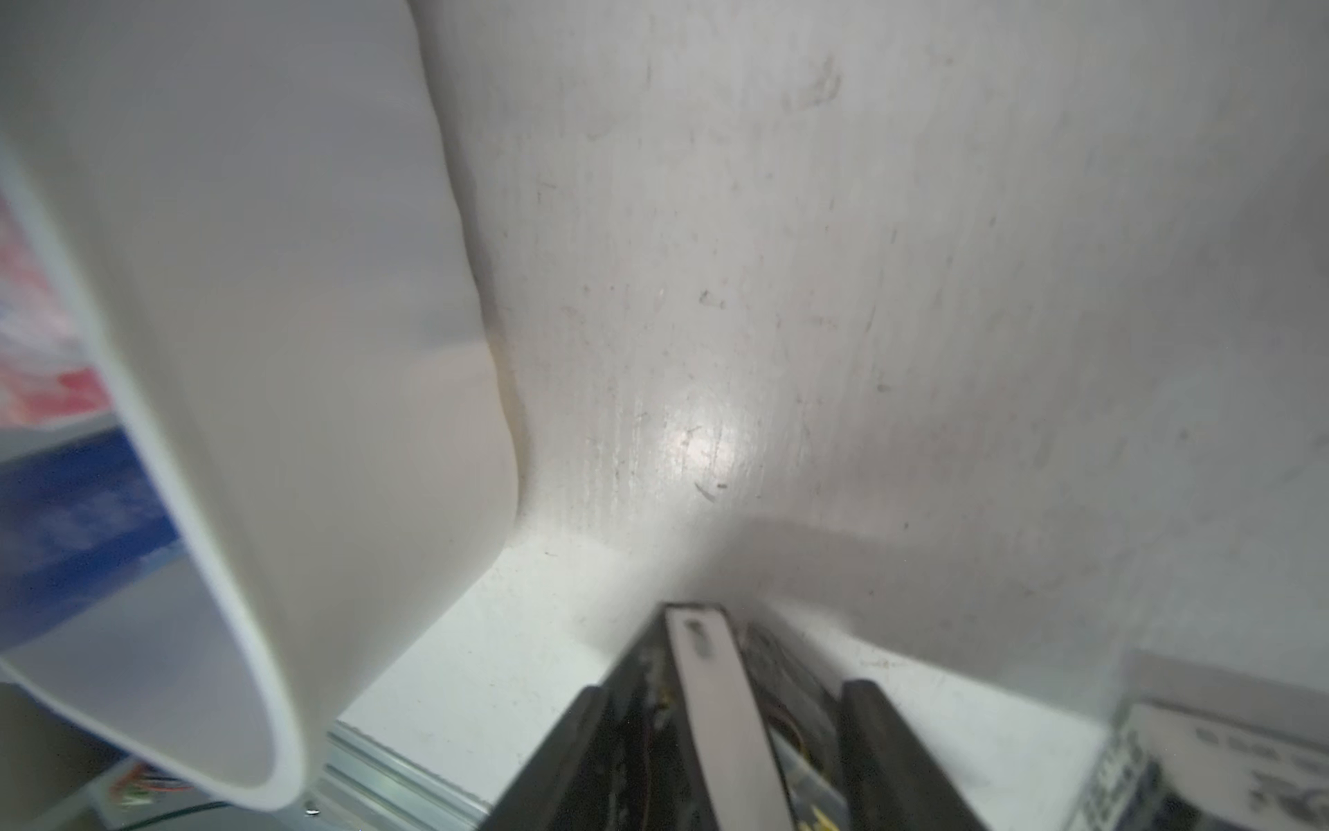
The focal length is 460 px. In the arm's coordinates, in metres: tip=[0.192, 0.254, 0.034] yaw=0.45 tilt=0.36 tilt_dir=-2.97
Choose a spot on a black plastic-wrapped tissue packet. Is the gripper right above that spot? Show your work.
Black plastic-wrapped tissue packet: pixel (709, 718)
Where the gripper would land: (707, 697)
Gap right in the image ≈ 0.005 m
Gap up in the image ≈ 0.015 m (as if seen from straight overhead; perspective puts the point's pixel below the landing spot)
Image right, in the arm's axes = (cos(yaw), sin(yaw)) = (cos(0.45), sin(0.45)) = (0.900, 0.435)
Image up, in the arm's axes = (-sin(yaw), cos(yaw)) = (-0.435, 0.900)
Move = gap right * image right + gap up * image up = 0.005 * (0.900, 0.435) + 0.015 * (-0.435, 0.900) = (-0.002, 0.016) m
Target = tip + move = (0.192, 0.254) + (-0.002, 0.016) = (0.190, 0.270) m
Length of the move = sqrt((-0.002)^2 + 0.016^2) = 0.016 m
Lined up (within 0.02 m)? 0.016 < 0.02, so yes
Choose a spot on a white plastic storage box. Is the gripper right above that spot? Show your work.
White plastic storage box: pixel (303, 325)
Where the gripper would land: (707, 697)
Gap right in the image ≈ -0.054 m
Gap up in the image ≈ 0.070 m
Image right, in the arm's axes = (cos(yaw), sin(yaw)) = (cos(0.45), sin(0.45)) = (0.900, 0.435)
Image up, in the arm's axes = (-sin(yaw), cos(yaw)) = (-0.435, 0.900)
Move = gap right * image right + gap up * image up = -0.054 * (0.900, 0.435) + 0.070 * (-0.435, 0.900) = (-0.079, 0.040) m
Target = tip + move = (0.192, 0.254) + (-0.079, 0.040) = (0.113, 0.294) m
Length of the move = sqrt((-0.079)^2 + 0.040^2) = 0.089 m
Lined up (within 0.02 m)? 0.089 >= 0.02, so no
